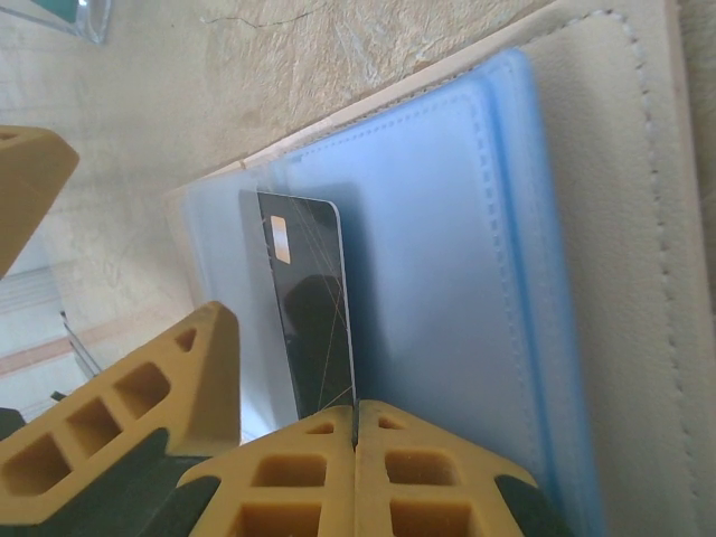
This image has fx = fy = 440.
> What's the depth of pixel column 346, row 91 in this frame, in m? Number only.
0.090
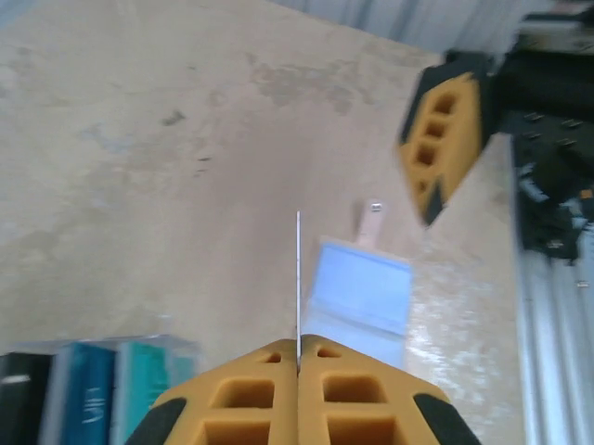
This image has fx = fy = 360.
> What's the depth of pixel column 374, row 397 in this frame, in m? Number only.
0.068
